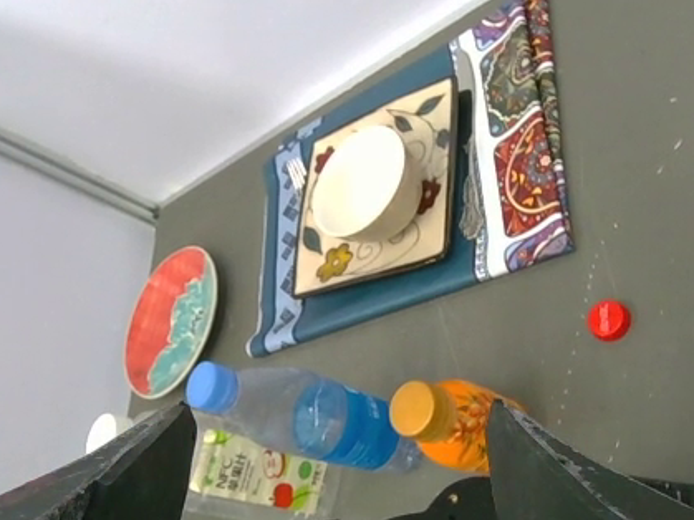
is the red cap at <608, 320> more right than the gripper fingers Yes
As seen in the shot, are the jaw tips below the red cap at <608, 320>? Yes.
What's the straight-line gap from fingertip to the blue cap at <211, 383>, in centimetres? The fingertips are 29.5 centimetres from the blue cap at <211, 383>.
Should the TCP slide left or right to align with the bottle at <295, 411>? Looks like left.
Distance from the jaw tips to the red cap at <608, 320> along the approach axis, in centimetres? 22.9 centimetres ahead.
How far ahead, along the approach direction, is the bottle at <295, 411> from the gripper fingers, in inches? Still 6.8 inches.
